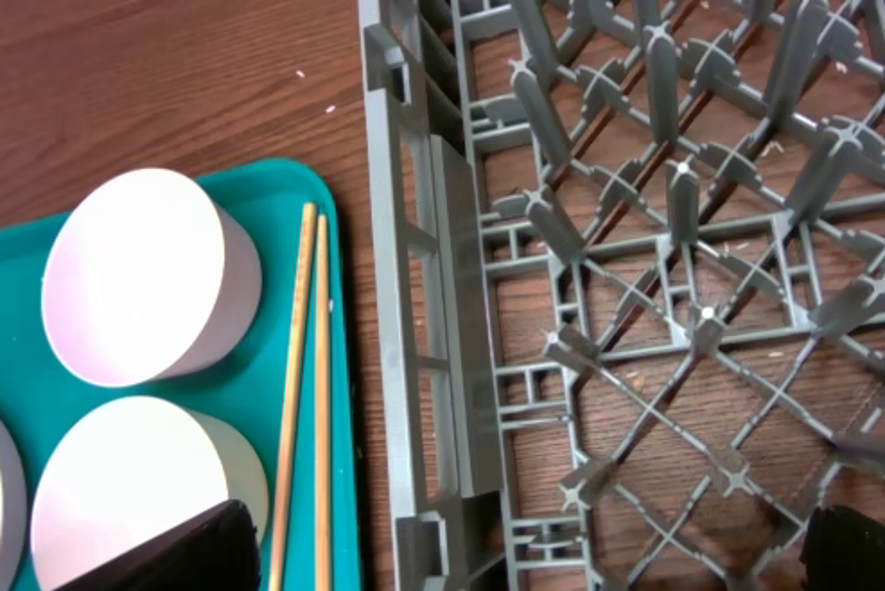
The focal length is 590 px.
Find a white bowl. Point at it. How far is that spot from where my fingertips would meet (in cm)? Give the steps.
Where the fingertips would meet: pixel (530, 534), depth ≈ 9.5 cm
White bowl: pixel (151, 279), depth ≈ 34.1 cm
Forward = object depth - fingertip depth = 34.1 - 9.5 = 24.6 cm
Right of the fingertips ≈ -22.4 cm
Down from the fingertips ≈ -5.9 cm
Total distance = √(forward² + right² + down²) = √(24.6² + (-22.4)² + (-5.9)²) = 33.8 cm
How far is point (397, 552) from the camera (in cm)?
19.4
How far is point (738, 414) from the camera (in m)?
0.264
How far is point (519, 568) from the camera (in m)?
0.263
